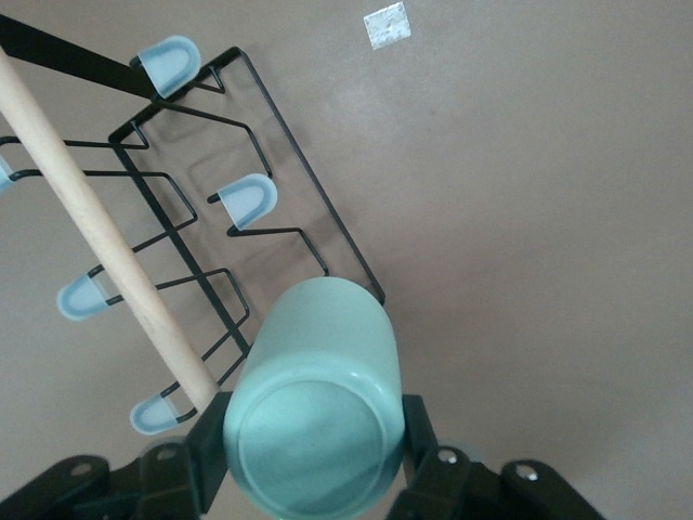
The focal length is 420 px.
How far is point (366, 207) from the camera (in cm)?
33.4
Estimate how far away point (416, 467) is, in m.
0.119
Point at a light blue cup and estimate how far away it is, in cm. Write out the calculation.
Location: (314, 423)
Edge pixels: (231, 398), (401, 398)
Size in the image = 401 - 231 = 170 px
Real size ≈ 5.0 cm
Depth = focal length * real size / size in the image = 420 * 5.0 / 170 = 12.4 cm
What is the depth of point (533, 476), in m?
0.101
